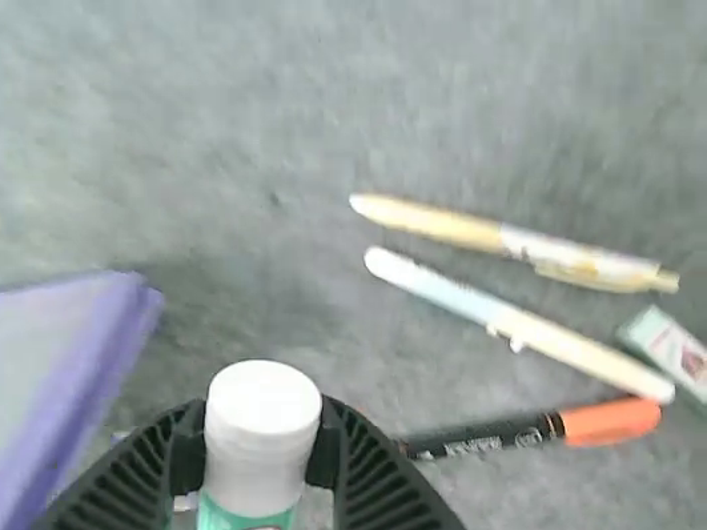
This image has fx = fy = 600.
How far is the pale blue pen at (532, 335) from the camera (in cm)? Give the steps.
Physical size ≈ 14.3 cm
Edges: (365, 263), (673, 397)
Apparent size = sqrt((673 - 365)^2 + (397 - 263)^2) = 336 px
Depth = focal length * physical size / apparent size = 600 * 14.3 / 336 = 25.5 cm
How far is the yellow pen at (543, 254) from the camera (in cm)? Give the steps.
Physical size ≈ 14.7 cm
Edges: (352, 206), (677, 288)
Apparent size = sqrt((677 - 352)^2 + (288 - 206)^2) = 335 px
Depth = focal length * physical size / apparent size = 600 * 14.7 / 335 = 26.3 cm
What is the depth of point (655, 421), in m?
0.26
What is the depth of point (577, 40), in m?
0.27
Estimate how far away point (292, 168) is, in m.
0.29
